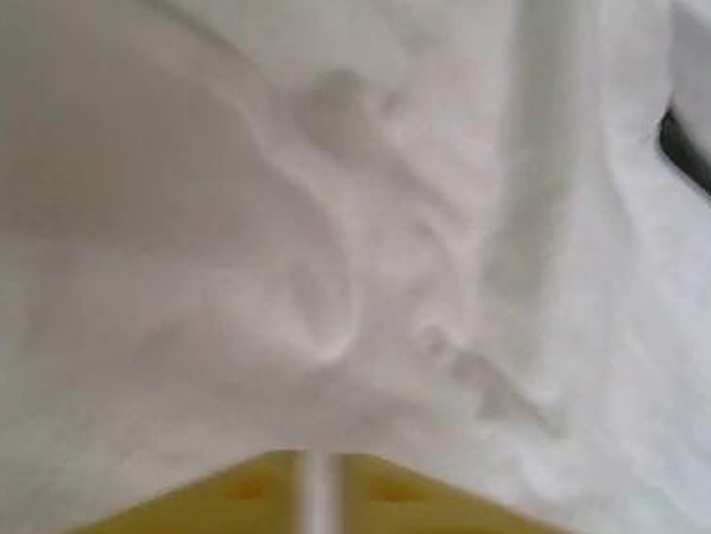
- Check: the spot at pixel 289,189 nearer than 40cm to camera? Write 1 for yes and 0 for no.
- 1
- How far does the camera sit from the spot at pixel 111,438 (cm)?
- I'd say 14.8cm.
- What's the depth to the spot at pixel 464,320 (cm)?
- Somewhere near 18.4cm.
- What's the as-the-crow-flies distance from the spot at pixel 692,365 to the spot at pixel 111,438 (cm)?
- About 15.8cm, straight-line.
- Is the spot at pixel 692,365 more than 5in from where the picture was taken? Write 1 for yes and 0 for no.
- 1
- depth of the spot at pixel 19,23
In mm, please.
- It's about 138mm away.
